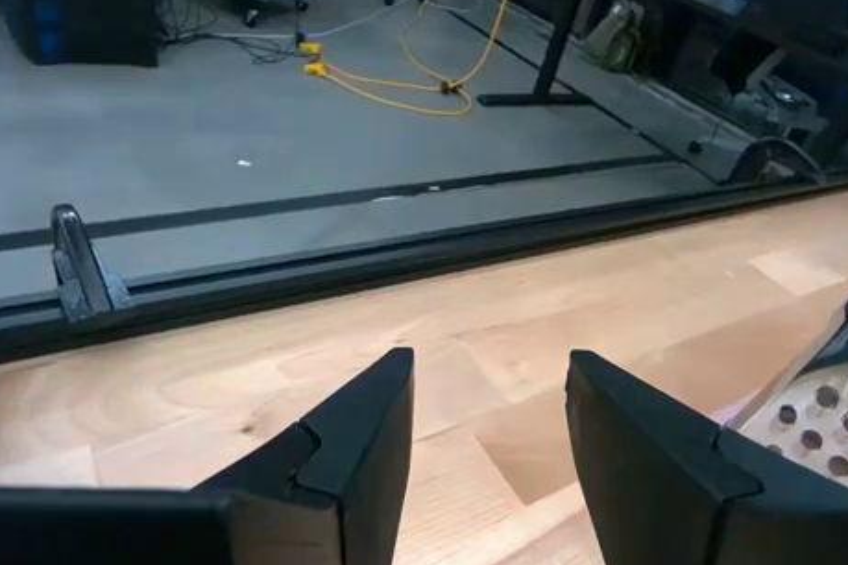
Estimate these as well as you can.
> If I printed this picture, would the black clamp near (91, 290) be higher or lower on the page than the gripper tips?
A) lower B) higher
B
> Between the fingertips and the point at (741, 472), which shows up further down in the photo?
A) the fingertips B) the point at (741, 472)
B
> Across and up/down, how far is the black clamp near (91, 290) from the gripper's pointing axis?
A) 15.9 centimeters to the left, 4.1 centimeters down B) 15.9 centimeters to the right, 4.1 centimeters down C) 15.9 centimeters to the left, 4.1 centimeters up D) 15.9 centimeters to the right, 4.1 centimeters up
A
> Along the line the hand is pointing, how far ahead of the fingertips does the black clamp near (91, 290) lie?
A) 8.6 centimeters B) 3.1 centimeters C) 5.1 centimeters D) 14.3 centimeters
D
